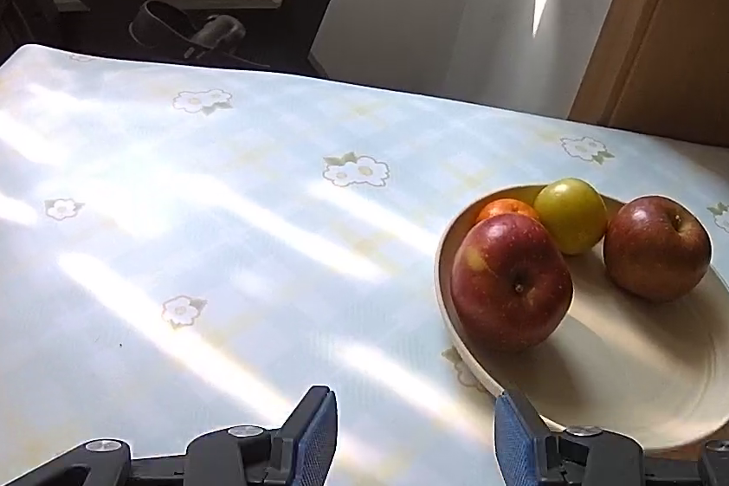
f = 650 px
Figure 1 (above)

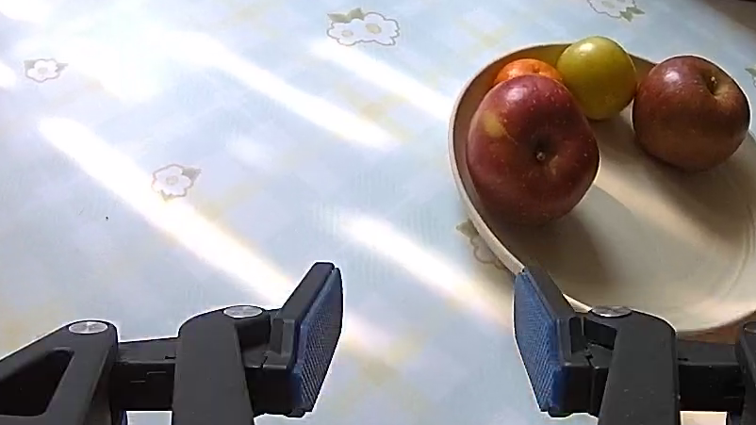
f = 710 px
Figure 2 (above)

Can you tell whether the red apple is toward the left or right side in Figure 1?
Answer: right
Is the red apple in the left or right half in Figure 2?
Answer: right
